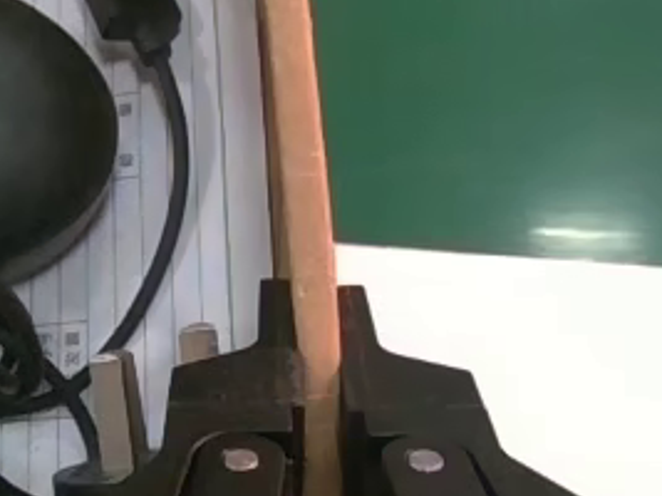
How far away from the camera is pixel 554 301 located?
0.35 m

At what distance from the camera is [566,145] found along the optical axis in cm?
36.8

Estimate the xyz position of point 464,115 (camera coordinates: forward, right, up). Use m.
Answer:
(0.375, 0.045, 0.045)

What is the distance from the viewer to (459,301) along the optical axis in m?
0.35

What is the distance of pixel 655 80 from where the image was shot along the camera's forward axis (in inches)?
14.73

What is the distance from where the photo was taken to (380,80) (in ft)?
1.26

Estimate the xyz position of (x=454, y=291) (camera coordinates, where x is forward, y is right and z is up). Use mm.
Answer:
(351, 39, -14)

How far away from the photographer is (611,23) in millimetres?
384

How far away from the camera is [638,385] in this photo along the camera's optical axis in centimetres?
33.5

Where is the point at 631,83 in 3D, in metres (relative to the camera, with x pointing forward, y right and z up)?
(0.375, 0.100, 0.055)

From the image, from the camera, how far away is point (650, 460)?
326 mm

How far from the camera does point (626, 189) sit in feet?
1.18
